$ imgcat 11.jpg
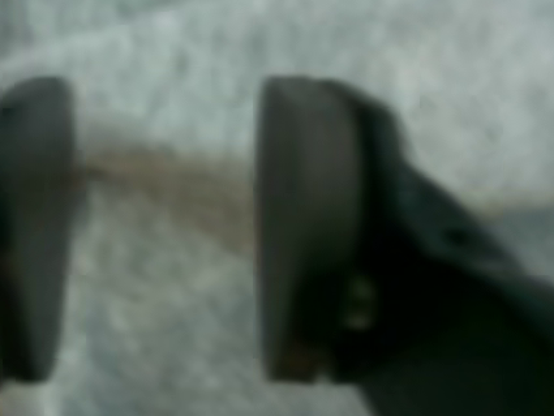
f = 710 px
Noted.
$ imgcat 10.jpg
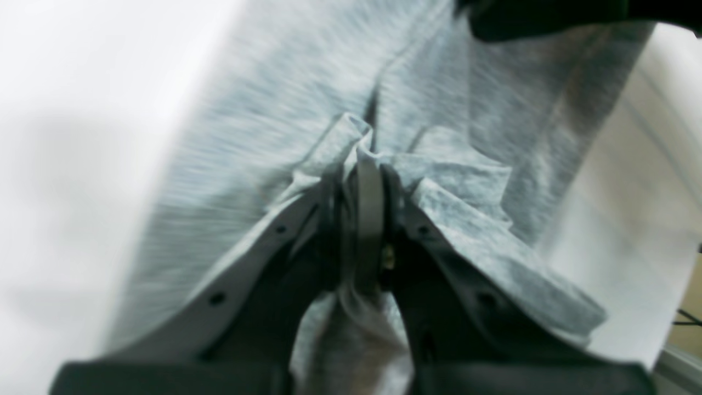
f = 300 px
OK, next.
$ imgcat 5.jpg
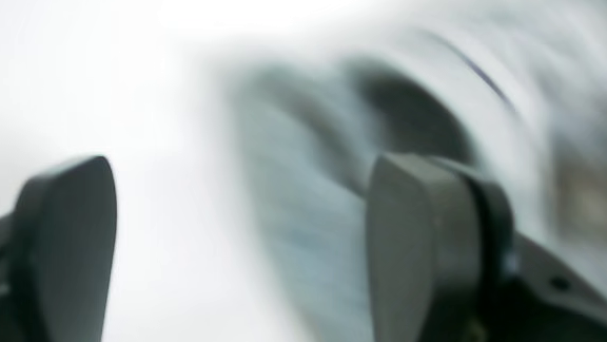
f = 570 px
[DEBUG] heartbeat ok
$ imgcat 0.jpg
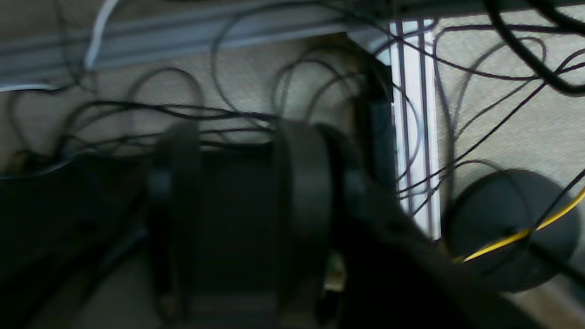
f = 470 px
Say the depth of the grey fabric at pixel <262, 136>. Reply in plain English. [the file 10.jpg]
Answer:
From the lens, the grey fabric at pixel <262, 136> is about 12.3cm away.
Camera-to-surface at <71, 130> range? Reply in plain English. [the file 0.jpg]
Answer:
In camera coordinates, the surface at <71, 130> has a depth of 41.1cm.
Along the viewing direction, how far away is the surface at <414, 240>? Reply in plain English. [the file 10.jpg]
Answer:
From the lens, the surface at <414, 240> is about 7.8cm away.
